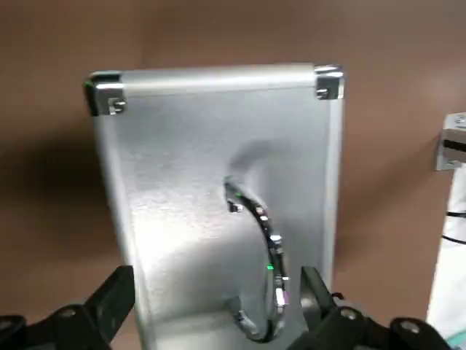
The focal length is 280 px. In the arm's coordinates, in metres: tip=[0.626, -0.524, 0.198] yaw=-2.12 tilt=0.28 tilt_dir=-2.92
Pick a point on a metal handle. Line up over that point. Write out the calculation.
Metal handle: at (275, 269)
Spot straight below the gripper: (211, 237)
Gap right in the picture ≈ 0.033 m
Gap up in the picture ≈ -0.004 m
Picture right, in the arm's axes = (cos(yaw), sin(yaw)) = (cos(-2.12), sin(-2.12)) = (-0.522, -0.853)
Picture up, in the arm's axes = (-sin(yaw), cos(yaw)) = (0.853, -0.522)
Move = gap right × picture right + gap up × picture up = 0.033 × (-0.522, -0.853) + (-0.004) × (0.853, -0.522) = (-0.021, -0.026) m
New position = tip + move = (0.626, -0.524) + (-0.021, -0.026) = (0.605, -0.550) m
Length of the move = √((-0.021)² + (-0.026)²) = 0.033 m
Already lined up (within 0.02 m)? 0.033 ≥ 0.02, so no
